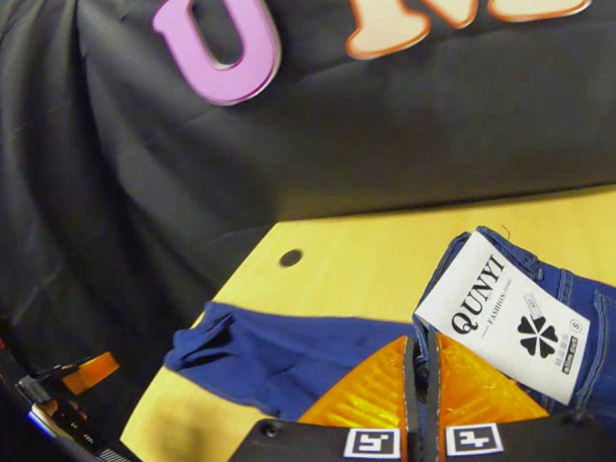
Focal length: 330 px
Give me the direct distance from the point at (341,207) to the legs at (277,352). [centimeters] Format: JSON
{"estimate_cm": 34.5}
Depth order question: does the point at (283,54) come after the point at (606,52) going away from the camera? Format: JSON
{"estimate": true}
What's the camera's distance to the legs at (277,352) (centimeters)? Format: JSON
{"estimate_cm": 44.5}
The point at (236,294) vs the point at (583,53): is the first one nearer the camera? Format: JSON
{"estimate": false}
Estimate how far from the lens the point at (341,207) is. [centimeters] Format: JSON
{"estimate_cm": 65.0}
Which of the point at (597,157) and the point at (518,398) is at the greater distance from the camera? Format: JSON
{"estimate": "point at (597,157)"}
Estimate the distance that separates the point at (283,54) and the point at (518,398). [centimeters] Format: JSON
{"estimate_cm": 54.7}
